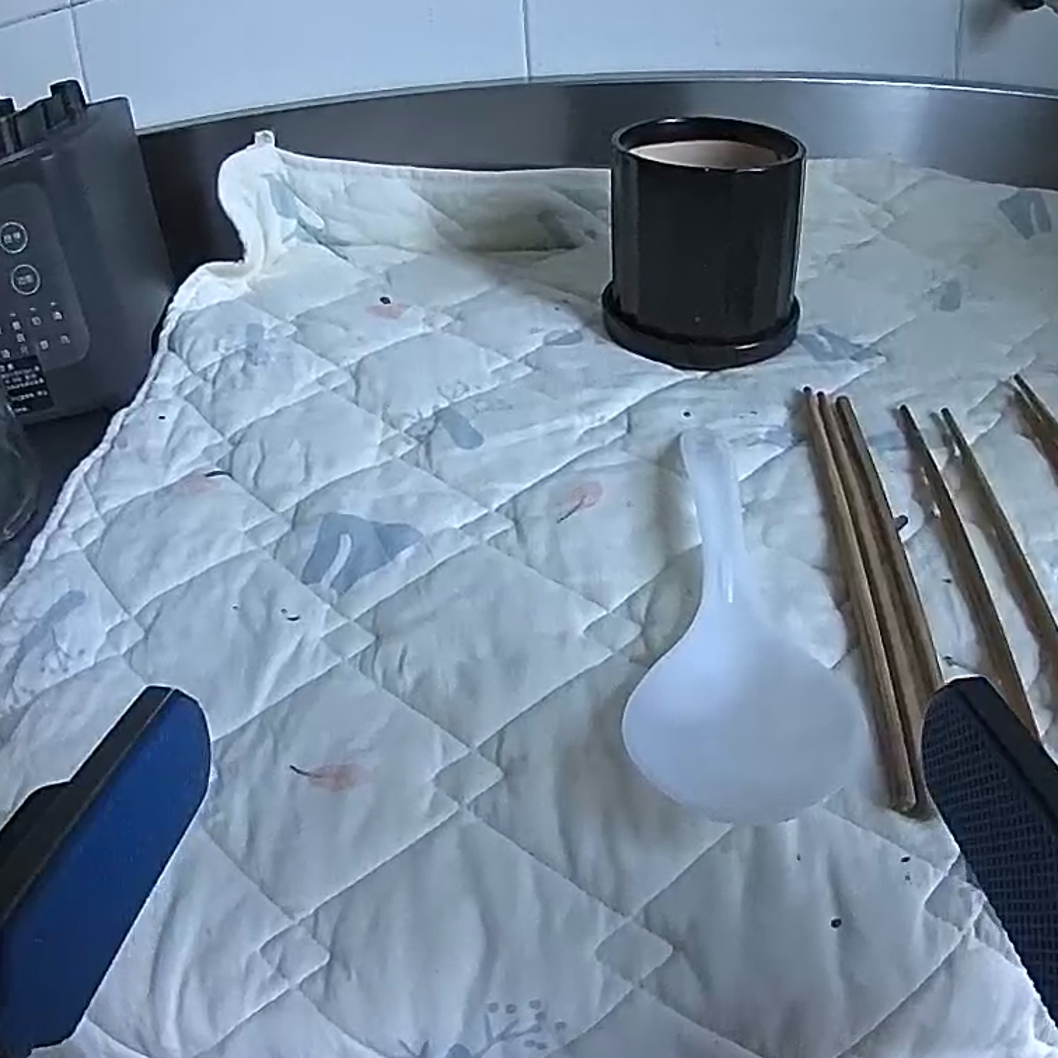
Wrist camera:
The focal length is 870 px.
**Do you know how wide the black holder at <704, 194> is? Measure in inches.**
about 3.9 in

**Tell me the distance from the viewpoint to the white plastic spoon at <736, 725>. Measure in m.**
about 0.271 m

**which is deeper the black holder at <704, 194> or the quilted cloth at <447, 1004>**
the black holder

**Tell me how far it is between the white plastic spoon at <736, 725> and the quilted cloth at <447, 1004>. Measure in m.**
about 0.129 m

